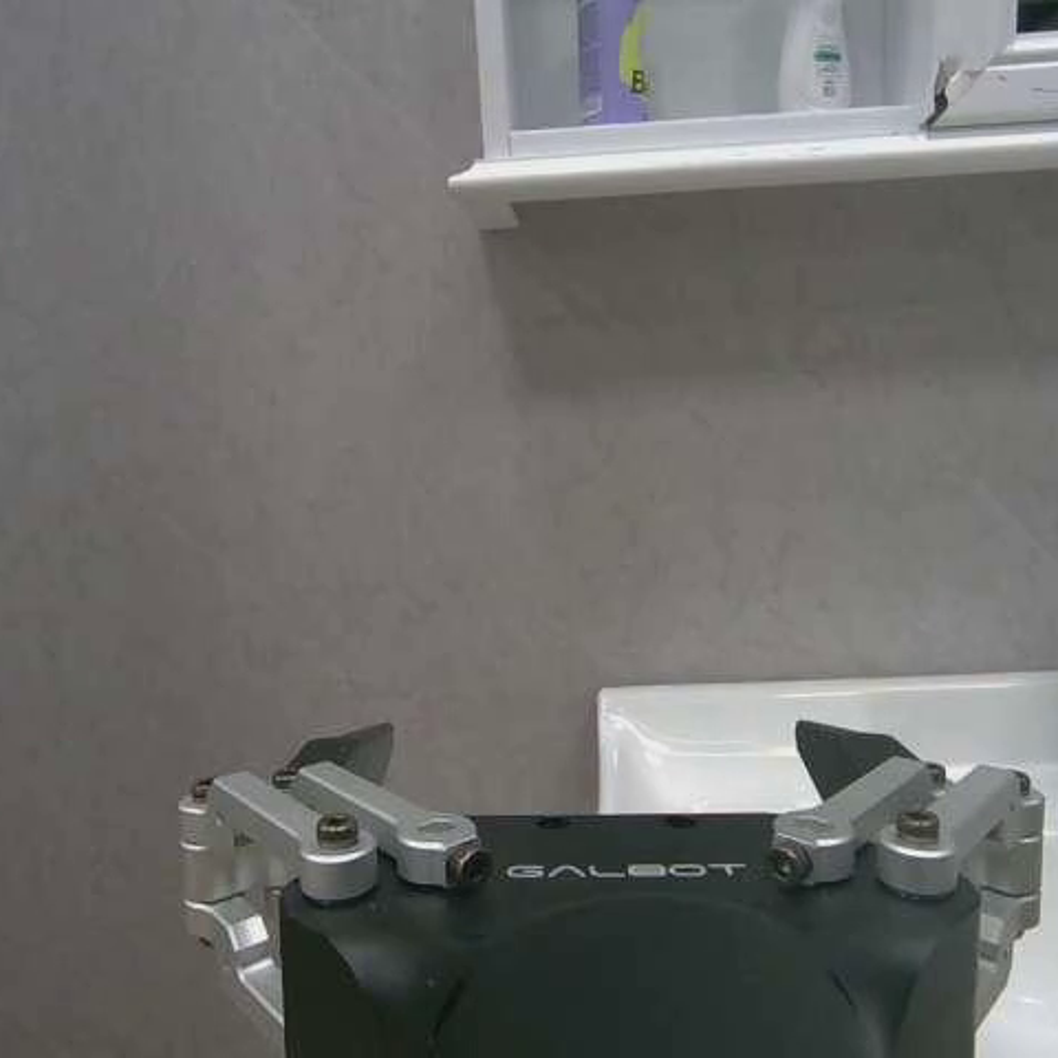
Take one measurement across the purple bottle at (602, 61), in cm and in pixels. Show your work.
Physical size ≈ 4.0 cm
Endpoints: (581, 62), (643, 61)
Size in the image = √((643 − 581)² + (62 − 61)²) = 62 px
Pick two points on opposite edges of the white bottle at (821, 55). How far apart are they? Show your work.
Physical size ≈ 4.2 cm
Endpoints: (781, 55), (847, 55)
Size in the image = 847 − 781 = 66 px
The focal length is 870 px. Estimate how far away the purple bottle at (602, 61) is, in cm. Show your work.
Depth = focal length × physical size / size in the image = 870 × 4.0 / 62 = 56.1 cm
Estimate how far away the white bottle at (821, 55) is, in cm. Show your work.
Depth = focal length × physical size / size in the image = 870 × 4.2 / 66 = 55.4 cm
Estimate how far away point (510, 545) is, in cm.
70.0
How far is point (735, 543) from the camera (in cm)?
68.9
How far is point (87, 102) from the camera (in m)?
0.66
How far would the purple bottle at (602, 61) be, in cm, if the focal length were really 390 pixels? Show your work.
Depth = focal length × physical size / size in the image = 390 × 4.0 / 62 = 25.2 cm
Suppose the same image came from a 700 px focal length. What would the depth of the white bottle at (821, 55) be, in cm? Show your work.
Depth = focal length × physical size / size in the image = 700 × 4.2 / 66 = 44.5 cm
